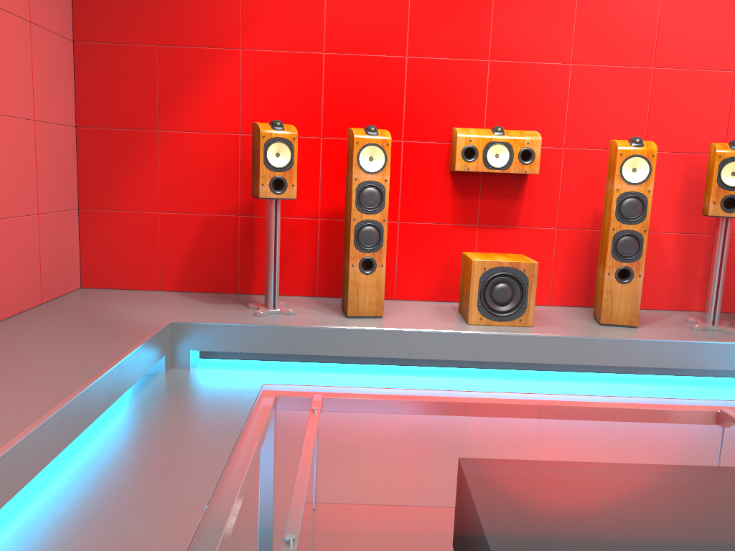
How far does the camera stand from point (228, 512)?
2.20 ft

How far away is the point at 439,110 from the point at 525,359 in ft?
5.26

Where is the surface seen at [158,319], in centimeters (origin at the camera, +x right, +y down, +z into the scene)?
(-109, 23, 331)

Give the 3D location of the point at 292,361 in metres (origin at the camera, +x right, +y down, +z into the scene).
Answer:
(-0.41, 0.48, 3.52)

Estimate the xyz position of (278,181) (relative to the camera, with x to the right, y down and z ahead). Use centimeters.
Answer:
(-51, -54, 364)

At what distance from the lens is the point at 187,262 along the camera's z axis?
4026 mm

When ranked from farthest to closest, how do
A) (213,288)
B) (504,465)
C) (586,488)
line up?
1. (213,288)
2. (504,465)
3. (586,488)

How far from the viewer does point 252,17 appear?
3795mm

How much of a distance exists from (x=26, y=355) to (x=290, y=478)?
2.28m

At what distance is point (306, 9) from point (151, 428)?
8.44 feet

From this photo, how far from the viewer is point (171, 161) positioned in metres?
3.92

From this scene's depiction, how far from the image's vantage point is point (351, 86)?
3863 millimetres

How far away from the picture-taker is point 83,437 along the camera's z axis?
245cm

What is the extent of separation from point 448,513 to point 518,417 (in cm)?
32

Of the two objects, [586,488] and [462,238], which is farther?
[462,238]

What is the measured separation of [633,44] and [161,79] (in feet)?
9.39

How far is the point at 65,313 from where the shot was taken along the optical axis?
3352 mm

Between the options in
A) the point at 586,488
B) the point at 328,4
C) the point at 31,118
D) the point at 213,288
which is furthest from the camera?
the point at 213,288

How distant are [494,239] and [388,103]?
1.07 m

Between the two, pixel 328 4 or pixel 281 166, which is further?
pixel 328 4

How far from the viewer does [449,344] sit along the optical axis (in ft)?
10.9

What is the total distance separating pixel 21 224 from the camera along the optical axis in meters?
3.31
